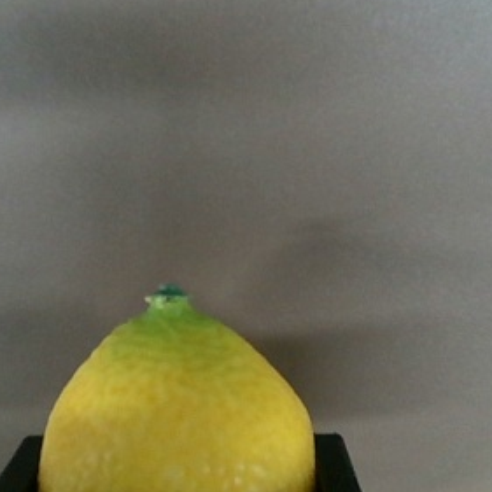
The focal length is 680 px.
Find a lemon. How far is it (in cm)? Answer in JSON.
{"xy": [175, 473], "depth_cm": 12.4}
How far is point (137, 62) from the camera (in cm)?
16.7
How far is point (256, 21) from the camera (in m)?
0.162
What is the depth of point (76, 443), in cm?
13.2
